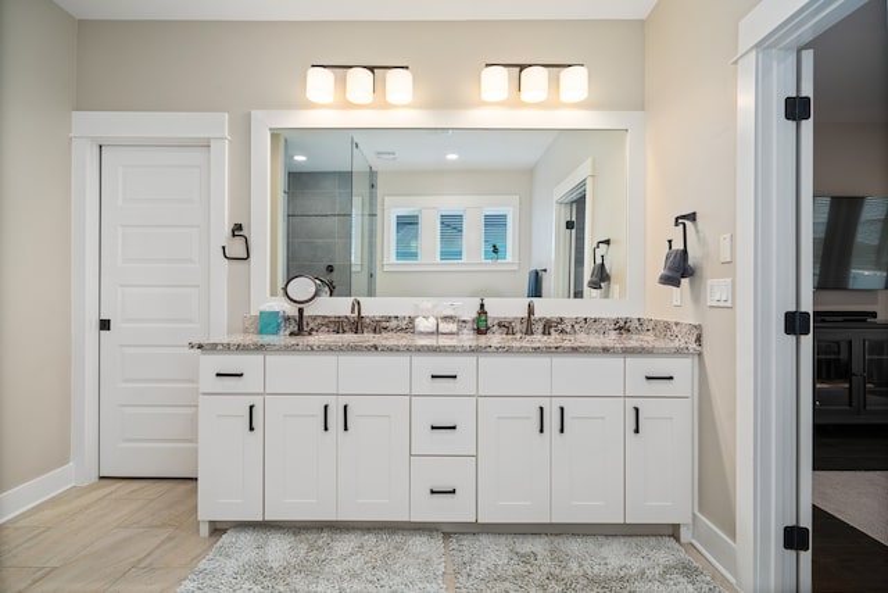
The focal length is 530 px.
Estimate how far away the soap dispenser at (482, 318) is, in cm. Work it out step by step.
Edges: (481, 298), (481, 335)
True size ≈ 19.7 cm
Size in the image = 335 - 298 = 37 px
Distance from the camera = focal length × true size / size in the image = 530 × 19.7 / 37 = 282.2 cm
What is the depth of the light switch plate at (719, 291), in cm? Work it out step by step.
Edges: (719, 278), (719, 307)
True size ≈ 11.8 cm
Size in the image = 307 - 278 = 29 px
Distance from the camera = focal length × true size / size in the image = 530 × 11.8 / 29 = 215.7 cm
